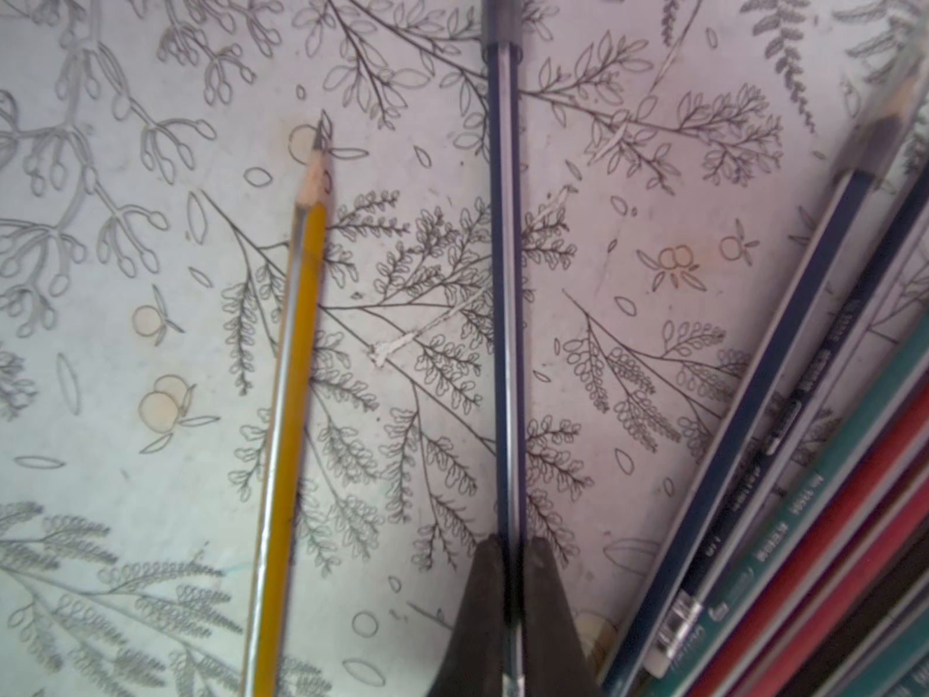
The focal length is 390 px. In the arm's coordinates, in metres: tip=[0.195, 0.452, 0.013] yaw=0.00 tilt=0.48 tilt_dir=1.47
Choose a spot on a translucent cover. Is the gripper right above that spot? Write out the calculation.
Translucent cover: pixel (501, 24)
Where the gripper would land: (512, 557)
Offset right in the picture ~ -0.005 m
Offset up in the picture ~ 0.122 m
Picture right, in the arm's axes = (cos(yaw), sin(yaw)) = (cos(0.00), sin(0.00)) = (1.000, 0.000)
Picture up, in the arm's axes = (-sin(yaw), cos(yaw)) = (0.000, 1.000)
Move = offset right * picture right + offset up * picture up = -0.005 * (1.000, 0.000) + 0.122 * (0.000, 1.000) = (-0.005, 0.122) m
Goal = tip + move = (0.195, 0.452) + (-0.005, 0.122) = (0.190, 0.574) m
Length of the move = sqrt((-0.005)**2 + 0.122**2) = 0.122 m
Lined up (within 0.02 m)? 0.122 >= 0.02, so no
